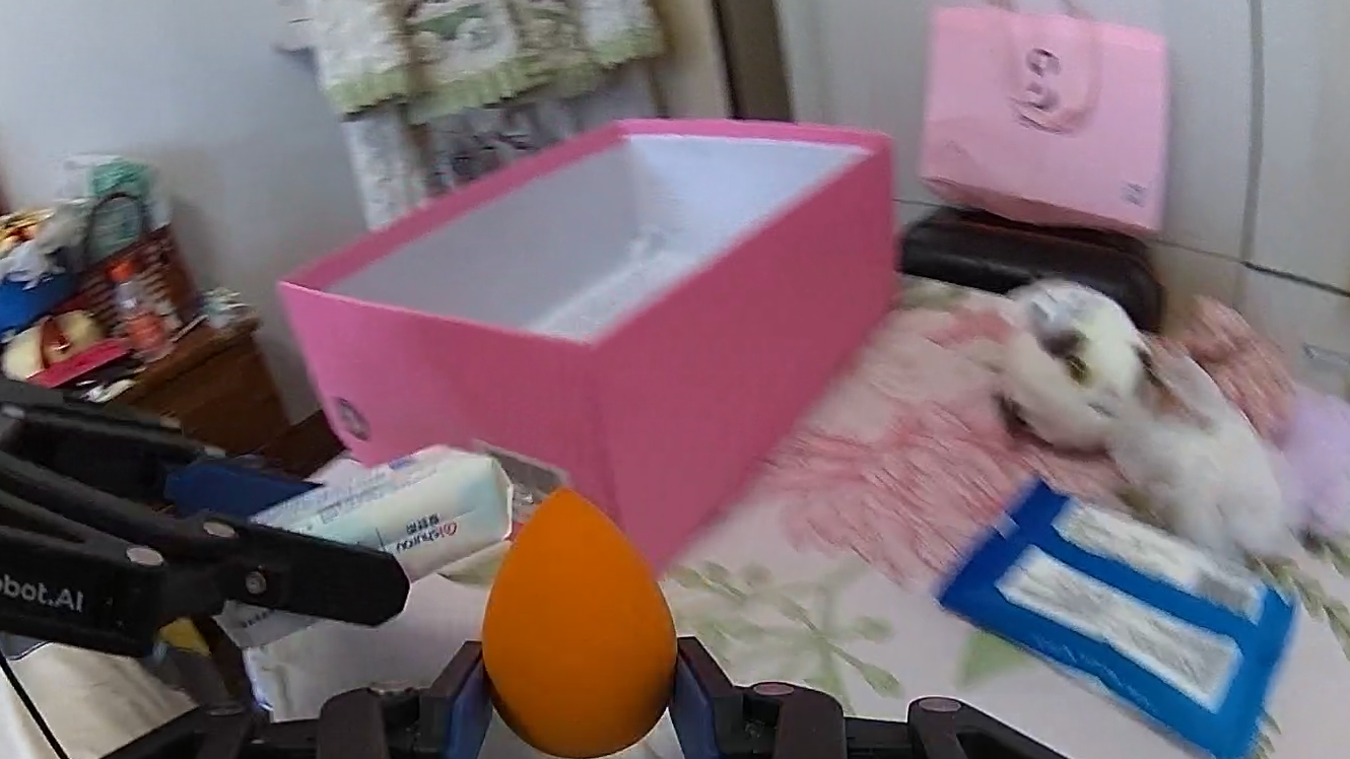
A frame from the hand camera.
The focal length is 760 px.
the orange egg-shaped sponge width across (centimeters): 3.9
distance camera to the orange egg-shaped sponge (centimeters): 12.5
